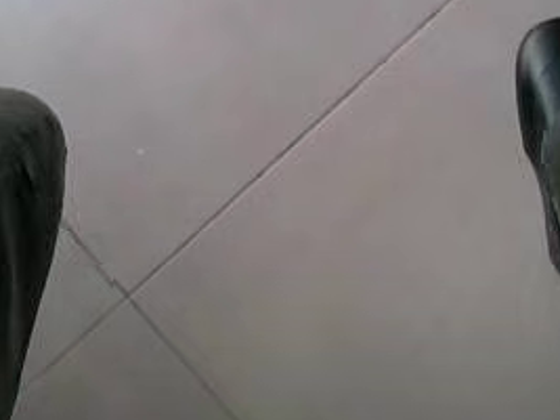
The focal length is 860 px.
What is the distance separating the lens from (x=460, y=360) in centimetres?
68.3

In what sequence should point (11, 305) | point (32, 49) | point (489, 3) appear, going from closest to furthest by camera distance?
point (11, 305), point (489, 3), point (32, 49)

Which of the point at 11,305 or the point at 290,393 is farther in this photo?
the point at 290,393

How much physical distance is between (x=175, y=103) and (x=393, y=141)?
0.177 m

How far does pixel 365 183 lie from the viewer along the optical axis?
2.184ft

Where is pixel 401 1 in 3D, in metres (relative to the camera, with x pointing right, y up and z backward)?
(0.092, 0.157, -0.627)

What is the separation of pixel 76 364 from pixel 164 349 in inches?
3.27

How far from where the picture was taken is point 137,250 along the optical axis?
71.8 cm

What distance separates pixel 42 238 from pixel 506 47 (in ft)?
1.881

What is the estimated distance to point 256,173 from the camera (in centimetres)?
68.2

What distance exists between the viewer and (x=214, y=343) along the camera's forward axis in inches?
28.51

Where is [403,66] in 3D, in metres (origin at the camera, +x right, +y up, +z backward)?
(0.094, 0.109, -0.639)

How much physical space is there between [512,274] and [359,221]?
0.121 m

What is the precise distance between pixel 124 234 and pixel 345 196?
0.189 meters

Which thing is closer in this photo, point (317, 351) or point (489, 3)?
point (489, 3)

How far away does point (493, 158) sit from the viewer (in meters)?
0.641

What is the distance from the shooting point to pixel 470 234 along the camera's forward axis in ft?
2.158

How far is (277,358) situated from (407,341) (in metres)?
0.107

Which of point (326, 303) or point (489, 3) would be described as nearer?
point (489, 3)

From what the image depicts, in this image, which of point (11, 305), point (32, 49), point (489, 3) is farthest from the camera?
point (32, 49)

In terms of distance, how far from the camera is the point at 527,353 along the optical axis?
670 millimetres

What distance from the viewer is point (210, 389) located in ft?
2.410

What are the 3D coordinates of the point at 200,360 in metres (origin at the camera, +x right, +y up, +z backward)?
(-0.066, -0.123, -0.730)
